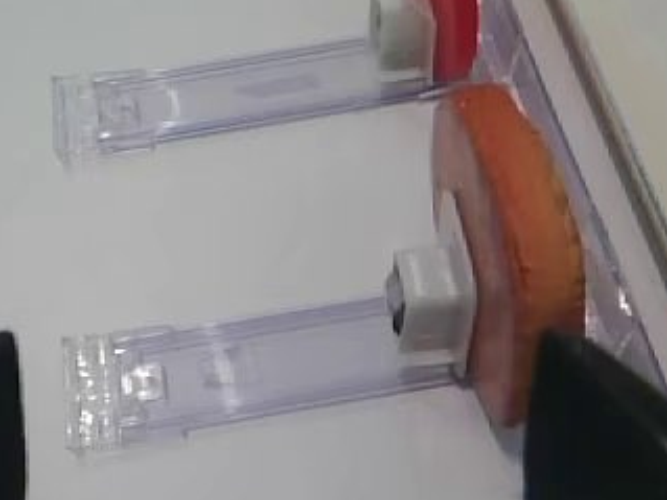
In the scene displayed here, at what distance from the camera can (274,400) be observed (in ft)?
1.096

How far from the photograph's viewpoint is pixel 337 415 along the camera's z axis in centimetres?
33.1

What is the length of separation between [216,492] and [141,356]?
0.052 m

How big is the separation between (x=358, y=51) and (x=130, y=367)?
154 millimetres

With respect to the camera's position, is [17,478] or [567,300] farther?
[567,300]

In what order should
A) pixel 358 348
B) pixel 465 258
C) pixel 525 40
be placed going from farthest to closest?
pixel 525 40 → pixel 358 348 → pixel 465 258

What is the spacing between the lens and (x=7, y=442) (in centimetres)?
11.2

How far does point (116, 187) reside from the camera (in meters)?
0.375

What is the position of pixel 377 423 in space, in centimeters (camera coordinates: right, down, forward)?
(1.3, 5.4, 33.0)

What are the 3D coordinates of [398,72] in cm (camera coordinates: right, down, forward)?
(2.5, -6.8, 39.0)

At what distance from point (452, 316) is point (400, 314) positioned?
0.015 m

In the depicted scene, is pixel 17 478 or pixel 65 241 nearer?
pixel 17 478

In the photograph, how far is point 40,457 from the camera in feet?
1.069

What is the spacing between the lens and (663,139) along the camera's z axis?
15.01 inches

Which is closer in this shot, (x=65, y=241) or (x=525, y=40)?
(x=65, y=241)

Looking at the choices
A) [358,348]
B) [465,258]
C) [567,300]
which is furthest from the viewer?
[358,348]

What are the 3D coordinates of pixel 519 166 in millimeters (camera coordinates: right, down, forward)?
(47, -21, 263)

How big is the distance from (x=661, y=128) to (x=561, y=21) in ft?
0.193

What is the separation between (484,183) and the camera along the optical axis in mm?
270

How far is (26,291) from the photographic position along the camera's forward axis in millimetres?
354

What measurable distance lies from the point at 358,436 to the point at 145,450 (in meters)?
0.067

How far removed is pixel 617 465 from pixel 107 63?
13.45 inches

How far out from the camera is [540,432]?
115 millimetres
